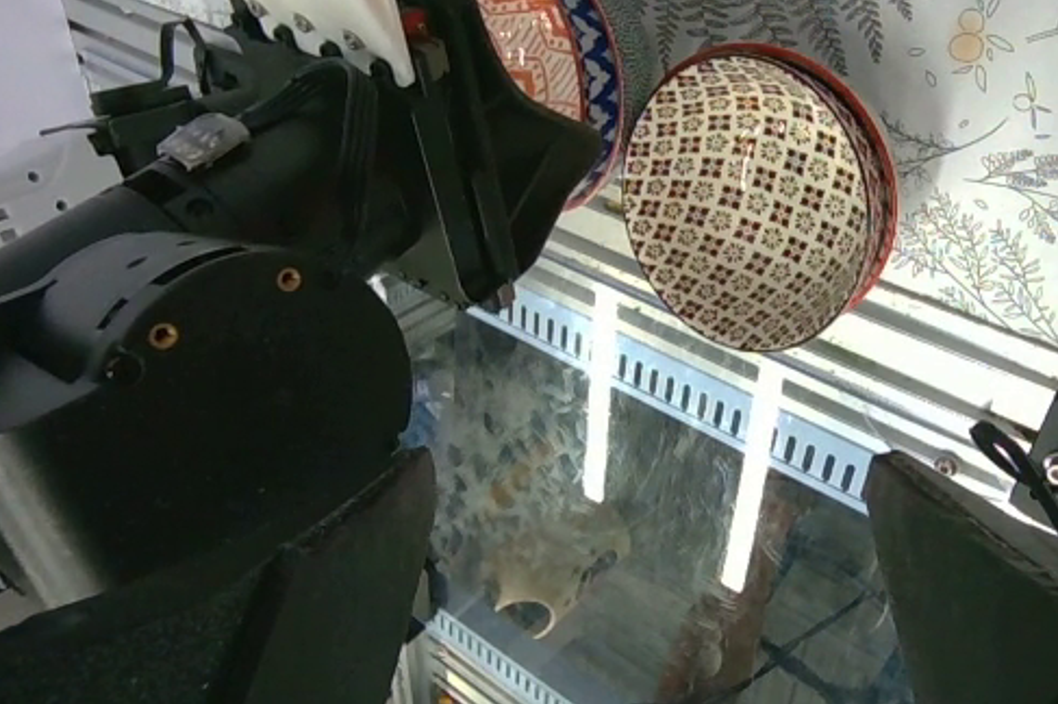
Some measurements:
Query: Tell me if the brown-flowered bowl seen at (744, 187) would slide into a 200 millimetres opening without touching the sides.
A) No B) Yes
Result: B
